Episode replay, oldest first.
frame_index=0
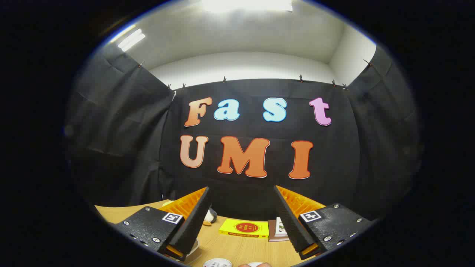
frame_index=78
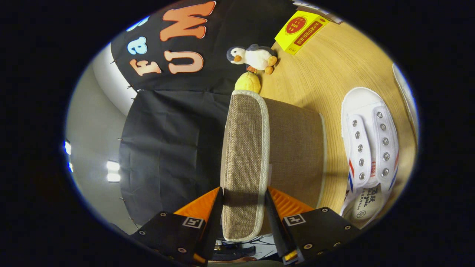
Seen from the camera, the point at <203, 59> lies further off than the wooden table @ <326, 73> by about 47.7 cm.
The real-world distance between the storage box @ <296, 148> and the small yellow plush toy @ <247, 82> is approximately 46.0 cm.
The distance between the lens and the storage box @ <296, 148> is 17.1 cm.
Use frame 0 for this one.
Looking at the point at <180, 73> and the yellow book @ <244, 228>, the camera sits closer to the yellow book @ <244, 228>.
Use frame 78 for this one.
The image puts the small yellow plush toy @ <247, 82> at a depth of 50.5 cm.
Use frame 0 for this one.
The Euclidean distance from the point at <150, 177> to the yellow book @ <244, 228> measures 97.6 cm.
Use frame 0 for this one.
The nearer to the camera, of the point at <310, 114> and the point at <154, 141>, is the point at <310, 114>.
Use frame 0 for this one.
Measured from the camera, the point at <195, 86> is 125.6 cm away.
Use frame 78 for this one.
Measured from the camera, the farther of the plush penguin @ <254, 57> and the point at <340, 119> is the plush penguin @ <254, 57>.
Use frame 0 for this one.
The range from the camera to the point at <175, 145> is 106.4 cm.
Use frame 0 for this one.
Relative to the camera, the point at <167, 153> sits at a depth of 106.0 cm.
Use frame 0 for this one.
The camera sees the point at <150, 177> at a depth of 86.8 cm.
